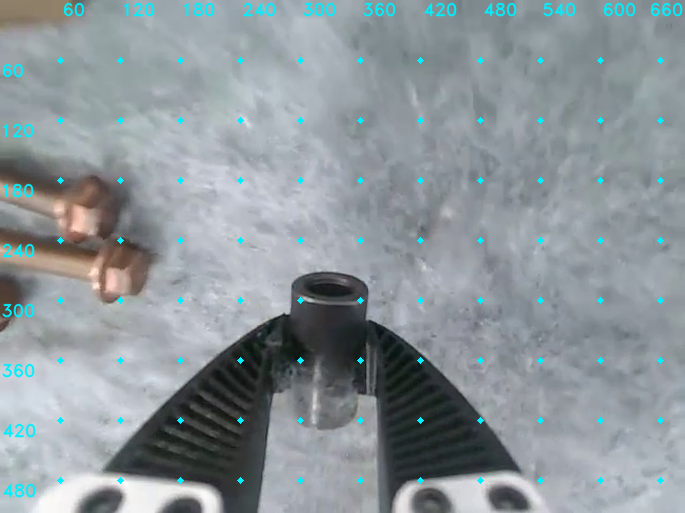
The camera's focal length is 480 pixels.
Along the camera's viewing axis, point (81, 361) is 17.8 centimetres out.
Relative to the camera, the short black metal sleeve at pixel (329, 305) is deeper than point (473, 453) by 2.3 centimetres.
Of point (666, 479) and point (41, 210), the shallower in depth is point (41, 210).
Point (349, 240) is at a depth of 15.4 centimetres.
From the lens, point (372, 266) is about 15.7 centimetres away.
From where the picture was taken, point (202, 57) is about 13.6 centimetres away.
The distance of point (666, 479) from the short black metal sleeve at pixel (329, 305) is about 17.1 centimetres.
